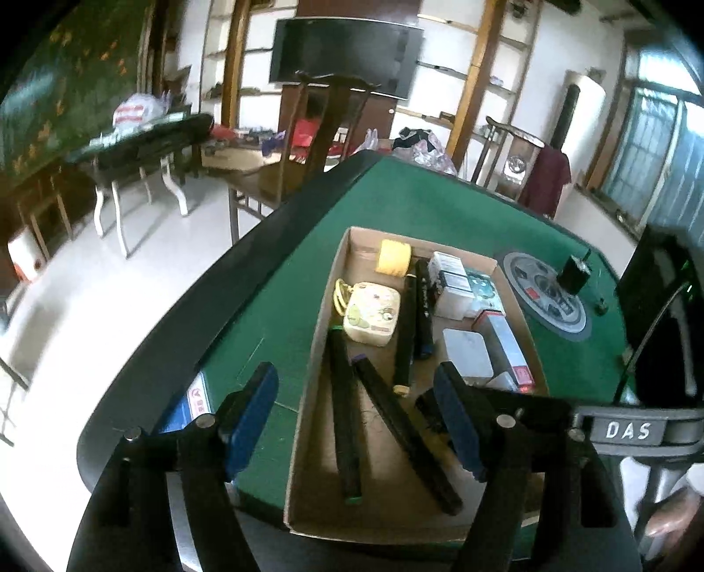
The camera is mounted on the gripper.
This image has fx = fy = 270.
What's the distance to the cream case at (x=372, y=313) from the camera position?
232 mm
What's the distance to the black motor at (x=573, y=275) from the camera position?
360 mm
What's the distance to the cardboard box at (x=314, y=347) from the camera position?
181 mm
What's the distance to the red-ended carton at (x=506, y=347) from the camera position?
220 mm
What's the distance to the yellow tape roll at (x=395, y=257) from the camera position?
280 mm
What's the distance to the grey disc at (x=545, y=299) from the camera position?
343 mm
